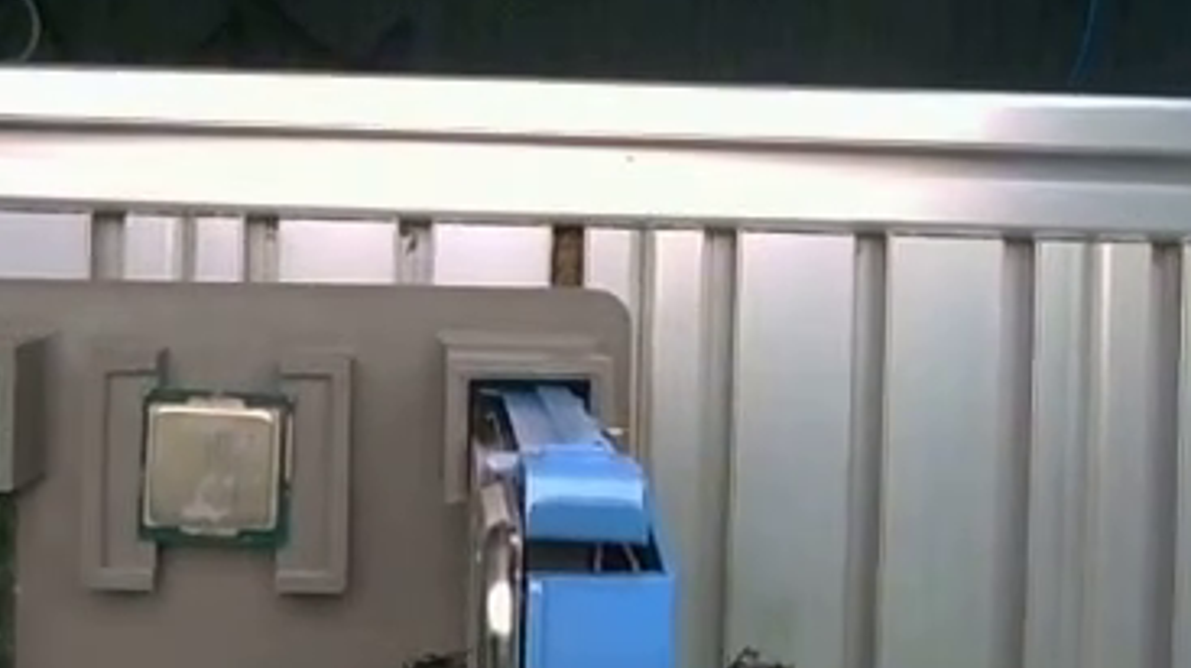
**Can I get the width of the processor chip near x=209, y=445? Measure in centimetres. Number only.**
3.5

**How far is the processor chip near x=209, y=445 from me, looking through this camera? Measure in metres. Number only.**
0.312

